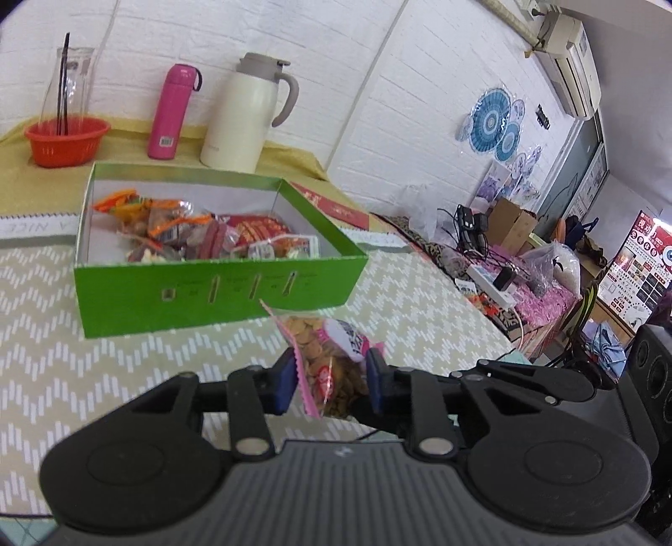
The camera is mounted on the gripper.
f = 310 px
Estimate the camera's range to point (x=534, y=159).
Answer: 153 centimeters
Work out which of point (x=425, y=191) and point (x=524, y=214) is closer to the camera.
Answer: point (x=425, y=191)
Work out how far point (x=360, y=527) is from the camera's viewpoint.
Answer: 4 centimeters
